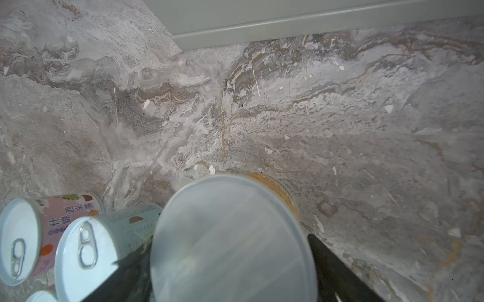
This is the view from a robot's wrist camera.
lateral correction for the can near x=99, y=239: left
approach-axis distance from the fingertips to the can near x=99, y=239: 1.0 inches
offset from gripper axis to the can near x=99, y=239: left: 3.9 inches, then down: 1.2 inches
